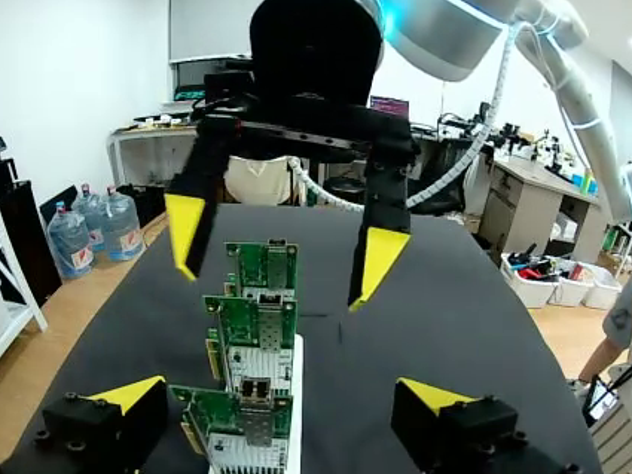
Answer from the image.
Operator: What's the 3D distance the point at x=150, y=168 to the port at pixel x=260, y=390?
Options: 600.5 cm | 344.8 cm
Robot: 344.8 cm
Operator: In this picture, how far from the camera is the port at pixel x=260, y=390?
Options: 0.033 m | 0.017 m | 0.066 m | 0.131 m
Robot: 0.131 m
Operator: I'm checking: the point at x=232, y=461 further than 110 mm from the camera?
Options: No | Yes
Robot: Yes
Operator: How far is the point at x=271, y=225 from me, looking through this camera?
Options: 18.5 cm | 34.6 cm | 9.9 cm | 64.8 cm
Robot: 64.8 cm
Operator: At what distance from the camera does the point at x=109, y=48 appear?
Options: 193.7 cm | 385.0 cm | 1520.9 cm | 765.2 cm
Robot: 193.7 cm
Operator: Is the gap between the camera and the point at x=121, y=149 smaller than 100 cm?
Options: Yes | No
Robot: No
